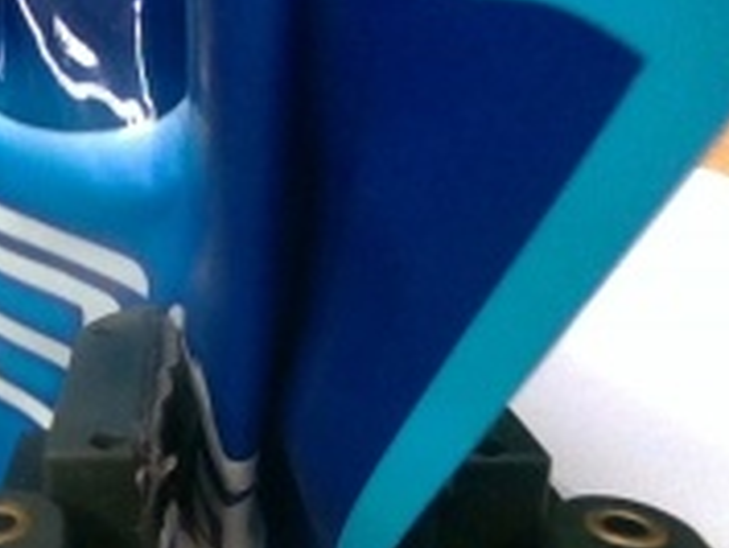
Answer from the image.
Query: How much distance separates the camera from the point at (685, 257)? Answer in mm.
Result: 325 millimeters from the camera.
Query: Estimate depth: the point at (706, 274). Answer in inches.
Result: 12.6 inches from the camera.
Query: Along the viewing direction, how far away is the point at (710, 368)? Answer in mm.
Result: About 293 millimeters from the camera.
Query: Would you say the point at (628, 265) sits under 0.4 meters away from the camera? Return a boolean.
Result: true
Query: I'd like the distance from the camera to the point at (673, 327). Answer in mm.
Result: I'd say 304 millimeters.
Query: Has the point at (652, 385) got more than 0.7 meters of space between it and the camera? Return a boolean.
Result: false
